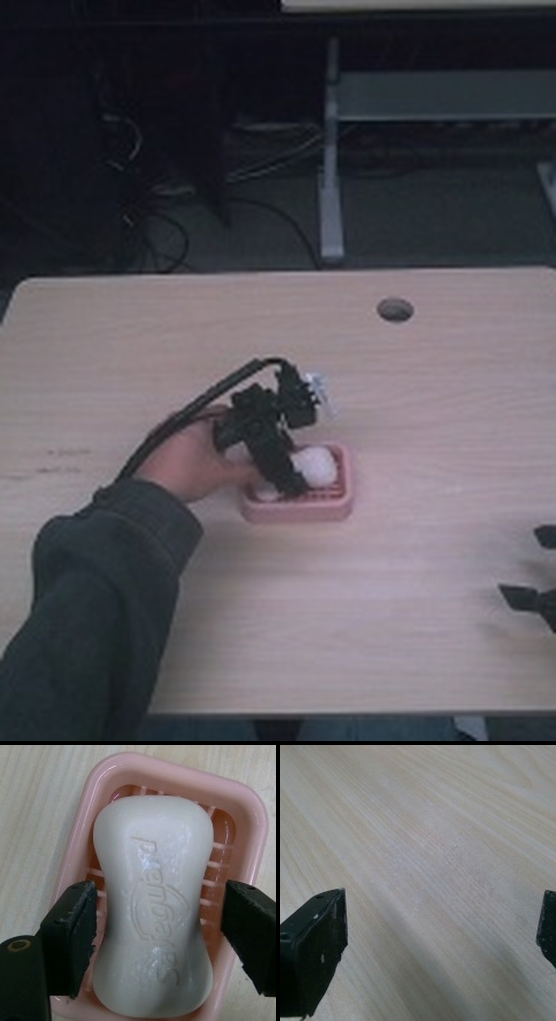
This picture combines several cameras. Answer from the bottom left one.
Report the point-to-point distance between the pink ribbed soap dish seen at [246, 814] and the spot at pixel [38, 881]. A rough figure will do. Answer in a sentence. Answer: I'd say 0.11 metres.
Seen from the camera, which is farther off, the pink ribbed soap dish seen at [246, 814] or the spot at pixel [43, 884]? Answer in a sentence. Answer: The spot at pixel [43, 884] lies farther out.
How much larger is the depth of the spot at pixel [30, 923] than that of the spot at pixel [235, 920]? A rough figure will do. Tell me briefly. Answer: Something like 0.05 metres.
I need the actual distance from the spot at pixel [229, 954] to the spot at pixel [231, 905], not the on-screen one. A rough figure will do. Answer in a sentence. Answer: It comes to 0.03 metres.
